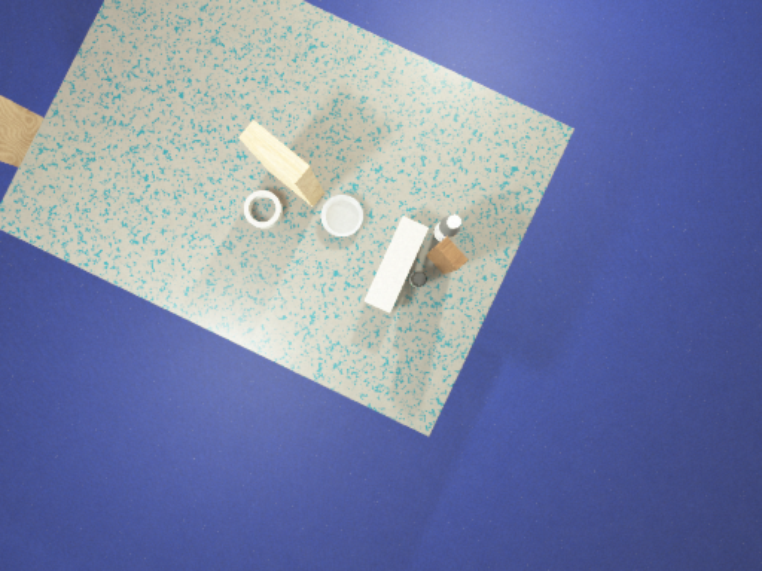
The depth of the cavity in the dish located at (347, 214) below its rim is 0.7 inches.
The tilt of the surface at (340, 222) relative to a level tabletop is 0 deg.
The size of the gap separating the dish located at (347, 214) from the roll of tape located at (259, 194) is 4.4 inches.
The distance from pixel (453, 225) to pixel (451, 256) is 3.2 inches.
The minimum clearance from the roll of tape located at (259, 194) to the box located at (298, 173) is 1.7 inches.
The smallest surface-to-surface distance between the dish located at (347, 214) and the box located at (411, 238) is 3.8 inches.
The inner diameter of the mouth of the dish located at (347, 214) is 4.5 inches.
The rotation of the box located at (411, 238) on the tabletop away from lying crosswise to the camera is 66 deg.
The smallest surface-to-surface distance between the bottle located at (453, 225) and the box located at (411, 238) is 0.8 inches.
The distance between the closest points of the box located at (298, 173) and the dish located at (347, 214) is 1.0 inches.
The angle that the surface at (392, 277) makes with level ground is 0 deg.
